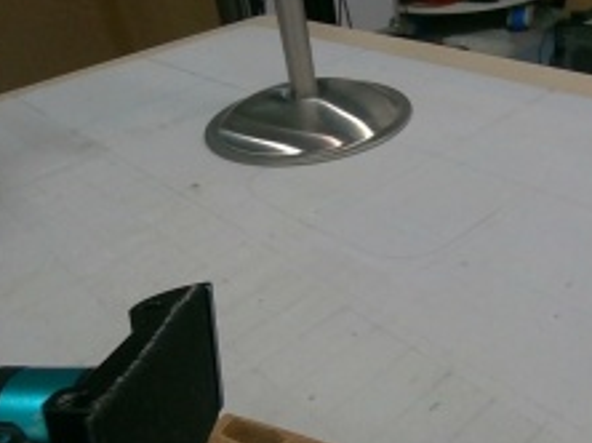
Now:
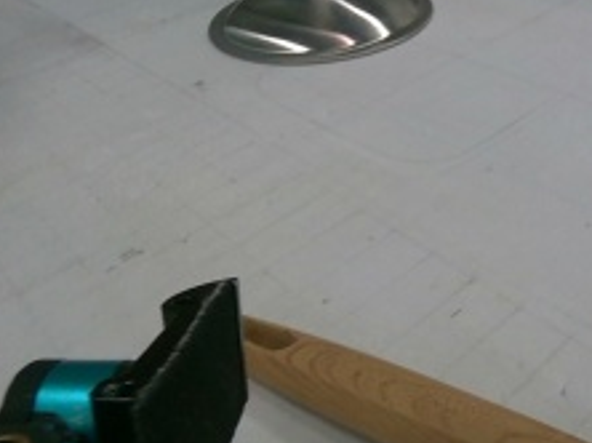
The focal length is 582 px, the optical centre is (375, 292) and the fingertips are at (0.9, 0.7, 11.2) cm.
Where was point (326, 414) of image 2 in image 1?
out of view
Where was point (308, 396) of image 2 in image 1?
out of view
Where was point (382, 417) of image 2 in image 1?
out of view
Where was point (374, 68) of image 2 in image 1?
[358, 167]
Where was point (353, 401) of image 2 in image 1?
out of view
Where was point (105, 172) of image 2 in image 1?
[106, 274]
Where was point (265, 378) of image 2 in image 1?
out of view
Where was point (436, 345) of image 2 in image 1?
[414, 440]
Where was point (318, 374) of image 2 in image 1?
out of view
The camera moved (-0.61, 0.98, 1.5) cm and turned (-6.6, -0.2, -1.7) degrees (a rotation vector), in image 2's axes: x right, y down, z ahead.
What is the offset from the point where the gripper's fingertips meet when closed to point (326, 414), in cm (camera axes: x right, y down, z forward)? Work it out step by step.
Same point in image 1: out of view, so can't triangulate
Depth by eye: about 15.6 cm
Right of the camera = (x - centre x) * depth / focal length = (326 - 375) * 15.6 / 582 = -1.3 cm
Down from the camera = (y - centre y) * depth / focal length = (414 - 292) * 15.6 / 582 = 3.3 cm
From the fingertips = (right, down, depth) - fingertips = (-1.3, 3.3, 15.6) - (0.9, 0.7, 11.2) = (-2.2, 2.6, 4.4) cm
Would closing now pinch that exact spot? no
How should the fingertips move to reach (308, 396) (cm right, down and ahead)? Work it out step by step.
Same point in image 1: out of view, so can't triangulate
Depth by eye: about 15.6 cm
Right of the camera = (x - centre x) * depth / focal length = (308 - 375) * 15.6 / 582 = -1.8 cm
Down from the camera = (y - centre y) * depth / focal length = (396 - 292) * 15.6 / 582 = 2.8 cm
From the fingertips = (right, down, depth) - fingertips = (-1.8, 2.8, 15.6) - (0.9, 0.7, 11.2) = (-2.7, 2.1, 4.4) cm
Would closing now pinch that exact spot? no
